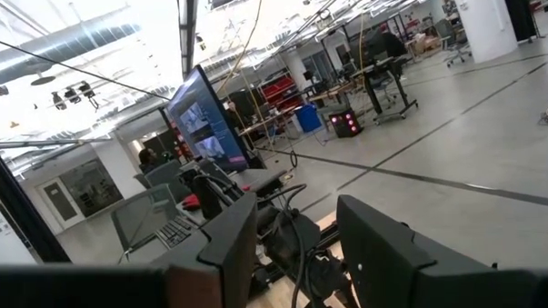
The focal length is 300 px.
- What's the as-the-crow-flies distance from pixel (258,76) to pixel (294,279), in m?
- 5.15 m.
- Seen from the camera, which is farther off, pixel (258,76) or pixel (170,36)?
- Pixel (258,76).
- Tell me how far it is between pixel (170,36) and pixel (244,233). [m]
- 4.24 m.
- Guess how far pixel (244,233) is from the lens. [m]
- 0.08 m.
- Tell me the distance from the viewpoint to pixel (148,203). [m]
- 1.93 m.
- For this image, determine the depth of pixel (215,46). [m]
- 4.81 m.
